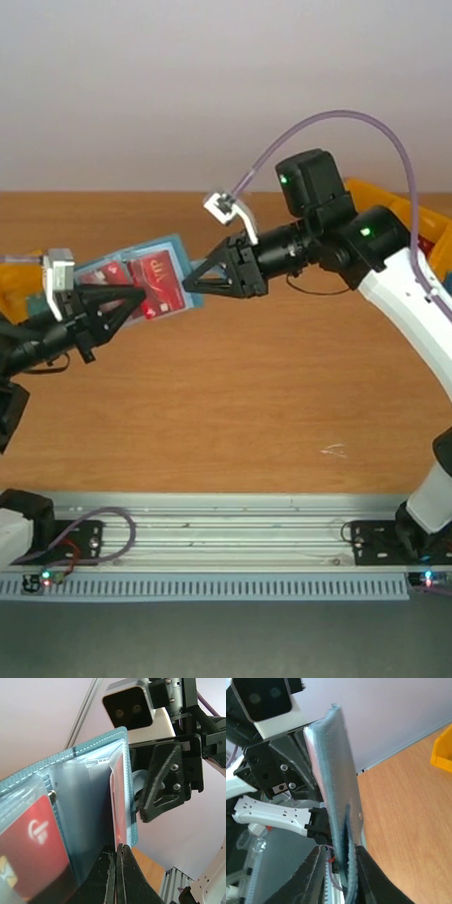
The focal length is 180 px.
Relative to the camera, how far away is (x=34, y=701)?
2.086ft

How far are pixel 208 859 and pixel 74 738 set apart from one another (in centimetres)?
81.3

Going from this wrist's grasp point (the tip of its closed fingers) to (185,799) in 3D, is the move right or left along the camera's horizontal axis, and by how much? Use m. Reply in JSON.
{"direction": "right", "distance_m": 0.076}

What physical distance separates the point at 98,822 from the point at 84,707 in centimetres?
86.4

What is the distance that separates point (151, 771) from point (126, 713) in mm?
65

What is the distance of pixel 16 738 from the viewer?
0.659 meters

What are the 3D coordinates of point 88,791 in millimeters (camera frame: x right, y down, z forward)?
(-12, 0, 92)

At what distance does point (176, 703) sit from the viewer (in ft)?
0.747

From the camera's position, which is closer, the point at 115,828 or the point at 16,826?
the point at 16,826

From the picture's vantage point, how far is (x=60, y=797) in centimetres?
8.4

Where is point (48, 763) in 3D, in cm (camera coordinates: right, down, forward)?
(-2.7, -1.2, 7.8)

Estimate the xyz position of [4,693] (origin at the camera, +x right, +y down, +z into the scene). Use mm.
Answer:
(-320, -288, 539)

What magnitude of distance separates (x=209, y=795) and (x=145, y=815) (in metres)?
0.677

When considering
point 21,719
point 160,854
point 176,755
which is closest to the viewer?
point 176,755

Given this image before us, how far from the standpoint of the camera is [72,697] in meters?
0.773

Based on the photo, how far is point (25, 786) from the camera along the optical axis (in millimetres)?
72

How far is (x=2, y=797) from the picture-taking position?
6.7 centimetres

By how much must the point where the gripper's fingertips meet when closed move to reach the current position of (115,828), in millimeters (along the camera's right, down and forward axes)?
(0, -13, 2)

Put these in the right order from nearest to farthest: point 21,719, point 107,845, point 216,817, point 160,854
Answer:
1. point 107,845
2. point 21,719
3. point 216,817
4. point 160,854

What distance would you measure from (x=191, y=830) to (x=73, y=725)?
713mm

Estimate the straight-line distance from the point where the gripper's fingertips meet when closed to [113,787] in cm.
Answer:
3.5

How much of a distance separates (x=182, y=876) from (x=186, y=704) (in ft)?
2.485

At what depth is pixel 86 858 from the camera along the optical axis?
10.1 centimetres

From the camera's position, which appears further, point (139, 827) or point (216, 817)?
point (139, 827)

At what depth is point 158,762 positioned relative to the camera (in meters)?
0.161

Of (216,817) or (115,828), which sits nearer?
(115,828)

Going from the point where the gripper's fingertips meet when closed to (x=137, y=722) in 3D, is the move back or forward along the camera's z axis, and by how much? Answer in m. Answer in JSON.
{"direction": "forward", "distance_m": 0.087}
